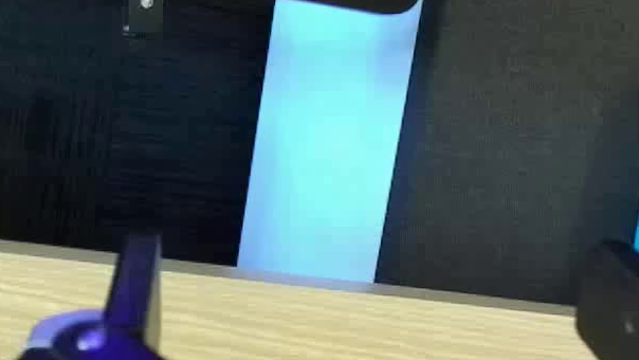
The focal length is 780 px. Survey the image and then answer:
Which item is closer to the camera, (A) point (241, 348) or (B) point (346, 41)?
(A) point (241, 348)

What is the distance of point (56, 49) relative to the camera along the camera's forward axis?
3.509 feet

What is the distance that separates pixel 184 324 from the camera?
43.7 cm

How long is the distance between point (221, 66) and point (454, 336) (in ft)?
2.46

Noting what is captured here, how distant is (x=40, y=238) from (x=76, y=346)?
106.9 centimetres

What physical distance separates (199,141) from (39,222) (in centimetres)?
26.5

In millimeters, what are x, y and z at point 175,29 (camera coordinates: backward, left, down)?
(-1117, 212, -221)

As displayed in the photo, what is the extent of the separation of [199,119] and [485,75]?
1.869 ft

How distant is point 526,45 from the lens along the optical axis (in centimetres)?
68.5

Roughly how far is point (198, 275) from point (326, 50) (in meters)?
0.45

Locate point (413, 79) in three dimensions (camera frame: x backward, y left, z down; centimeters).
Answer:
(-68.6, -8.0, -8.7)

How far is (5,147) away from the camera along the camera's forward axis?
1.07 m

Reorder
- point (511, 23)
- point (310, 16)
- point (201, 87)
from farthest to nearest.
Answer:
1. point (201, 87)
2. point (310, 16)
3. point (511, 23)

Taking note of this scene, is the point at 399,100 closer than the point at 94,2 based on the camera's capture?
Yes

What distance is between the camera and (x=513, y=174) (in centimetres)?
70.2

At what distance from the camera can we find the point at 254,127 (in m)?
1.18

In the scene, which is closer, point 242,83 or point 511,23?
point 511,23

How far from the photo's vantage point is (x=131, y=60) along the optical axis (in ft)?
3.62

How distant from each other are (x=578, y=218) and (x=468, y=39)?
196mm

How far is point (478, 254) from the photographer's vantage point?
70.6 centimetres

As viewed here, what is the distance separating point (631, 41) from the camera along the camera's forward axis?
28.21 inches

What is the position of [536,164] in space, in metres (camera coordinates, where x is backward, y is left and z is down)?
(-0.708, -0.188, -0.014)

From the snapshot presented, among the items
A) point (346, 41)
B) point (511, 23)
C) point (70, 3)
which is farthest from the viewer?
point (70, 3)
